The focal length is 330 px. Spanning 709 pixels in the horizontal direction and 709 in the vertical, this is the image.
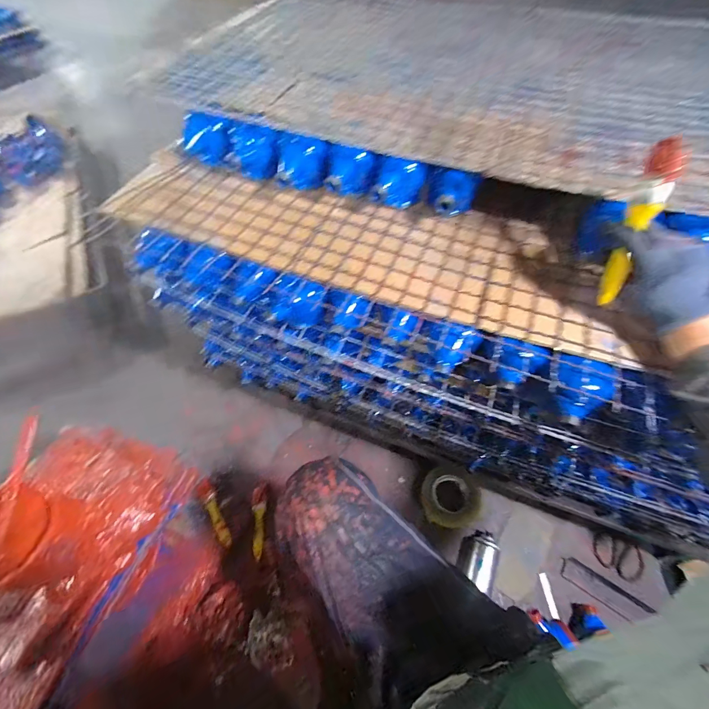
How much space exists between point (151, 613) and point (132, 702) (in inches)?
5.47

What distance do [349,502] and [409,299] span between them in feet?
0.978

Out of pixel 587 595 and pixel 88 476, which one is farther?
pixel 587 595

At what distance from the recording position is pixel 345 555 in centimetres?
43.4

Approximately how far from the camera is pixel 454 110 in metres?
0.574

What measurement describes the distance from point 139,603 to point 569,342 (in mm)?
940

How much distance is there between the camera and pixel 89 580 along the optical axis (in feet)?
1.709

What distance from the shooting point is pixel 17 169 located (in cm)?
155.6

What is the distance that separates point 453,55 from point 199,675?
133.5cm

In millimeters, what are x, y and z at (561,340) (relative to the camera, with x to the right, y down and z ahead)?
(278, -19, 449)

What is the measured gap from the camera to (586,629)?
715mm

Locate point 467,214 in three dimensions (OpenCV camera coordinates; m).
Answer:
(0.192, -0.238, 0.569)

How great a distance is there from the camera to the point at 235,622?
28.50 inches

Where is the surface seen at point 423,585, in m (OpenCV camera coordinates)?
(0.087, 0.293, 0.425)

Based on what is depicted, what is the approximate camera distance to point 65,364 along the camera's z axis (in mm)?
1150

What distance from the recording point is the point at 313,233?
21.73 inches

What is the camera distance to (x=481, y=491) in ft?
2.984

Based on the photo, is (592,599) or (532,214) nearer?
(532,214)

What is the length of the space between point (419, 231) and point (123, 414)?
4.126 ft

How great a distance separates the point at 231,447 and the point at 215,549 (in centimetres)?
27.9

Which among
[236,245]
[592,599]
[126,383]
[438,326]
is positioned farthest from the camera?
[126,383]

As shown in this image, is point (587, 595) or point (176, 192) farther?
point (587, 595)

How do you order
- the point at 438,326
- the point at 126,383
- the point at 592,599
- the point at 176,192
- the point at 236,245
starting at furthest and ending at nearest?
the point at 126,383
the point at 592,599
the point at 176,192
the point at 236,245
the point at 438,326
